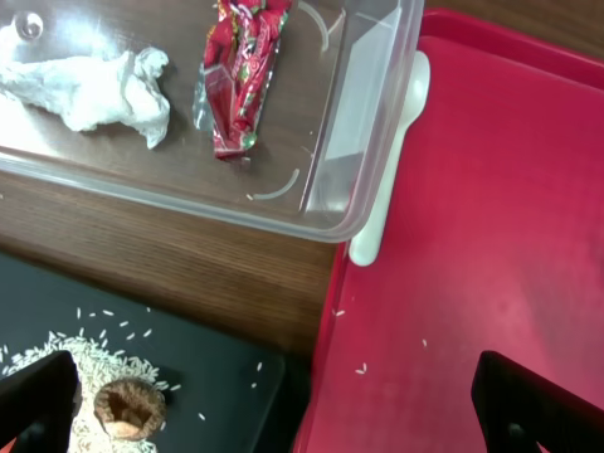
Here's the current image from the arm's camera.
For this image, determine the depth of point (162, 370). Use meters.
about 0.278 meters

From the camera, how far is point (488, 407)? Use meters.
about 0.091 meters

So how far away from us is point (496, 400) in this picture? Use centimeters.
about 8.8 centimeters

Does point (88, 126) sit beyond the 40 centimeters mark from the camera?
no

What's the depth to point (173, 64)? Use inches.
about 10.8 inches

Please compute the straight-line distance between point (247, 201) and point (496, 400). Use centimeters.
about 22.4 centimeters

